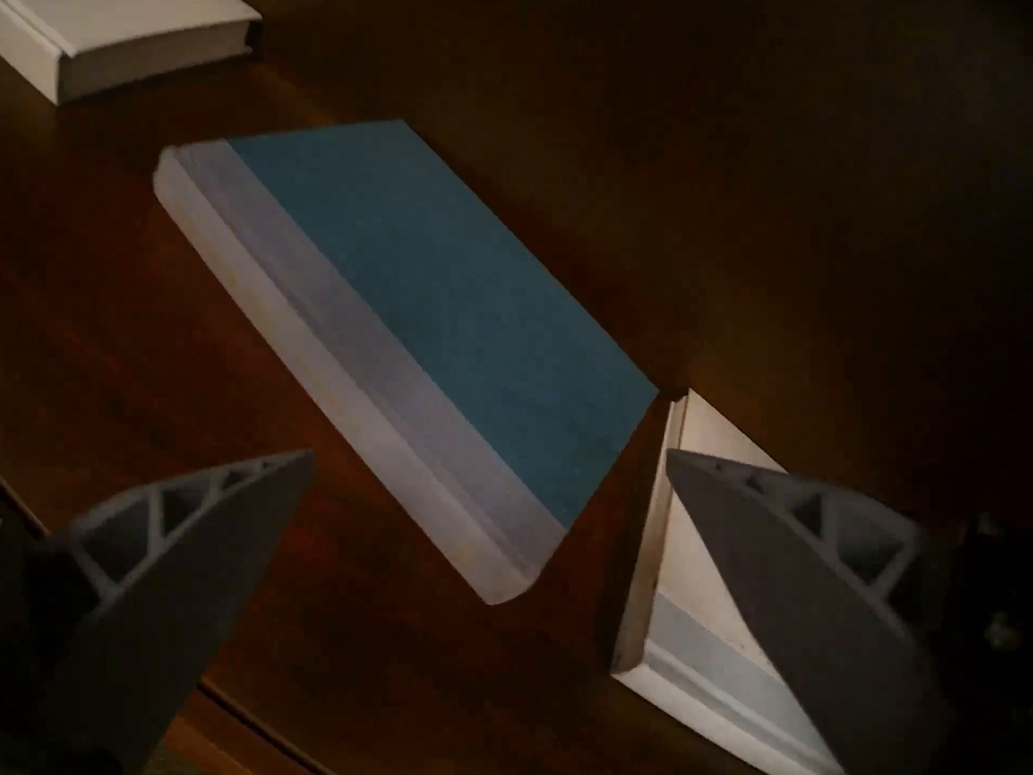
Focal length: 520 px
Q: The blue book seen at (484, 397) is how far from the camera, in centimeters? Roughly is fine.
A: 23 cm.
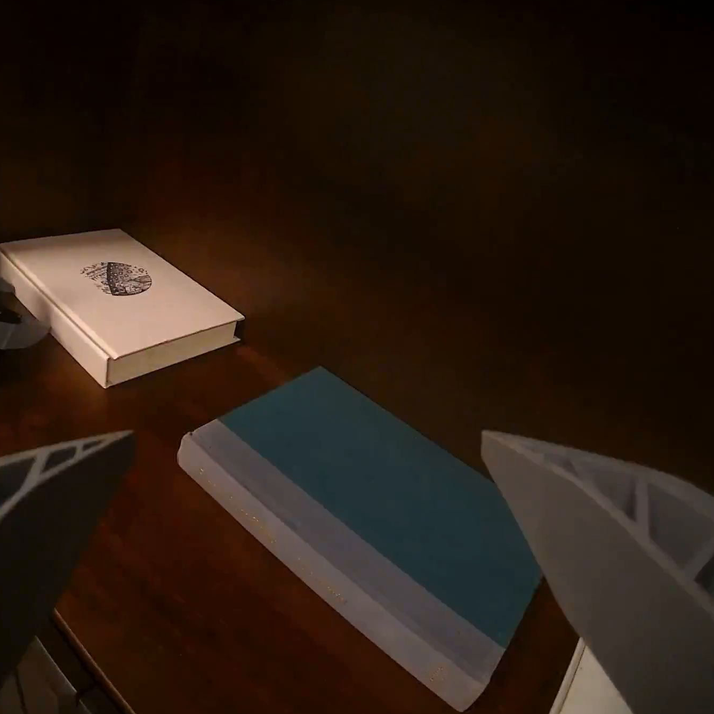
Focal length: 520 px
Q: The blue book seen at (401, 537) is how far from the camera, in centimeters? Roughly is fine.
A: 33 cm.
